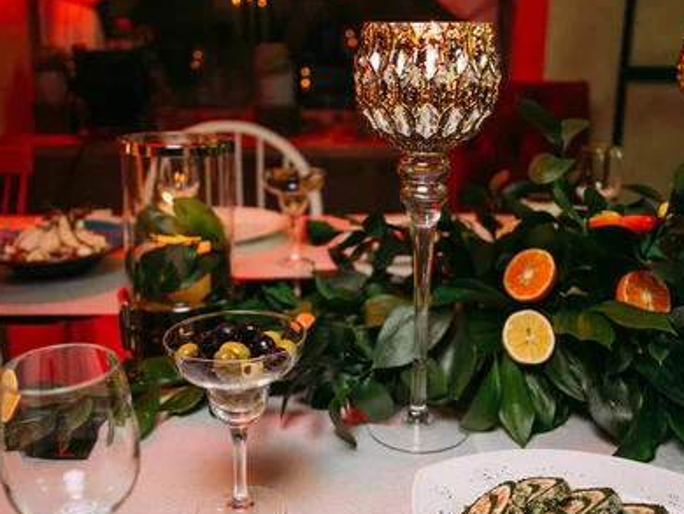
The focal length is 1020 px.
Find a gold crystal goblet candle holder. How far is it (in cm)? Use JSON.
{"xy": [425, 128], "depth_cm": 87.3}
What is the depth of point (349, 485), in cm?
87.1
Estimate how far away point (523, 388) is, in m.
0.961
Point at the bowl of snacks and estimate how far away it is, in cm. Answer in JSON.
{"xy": [53, 244], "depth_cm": 132.8}
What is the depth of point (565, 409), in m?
0.971
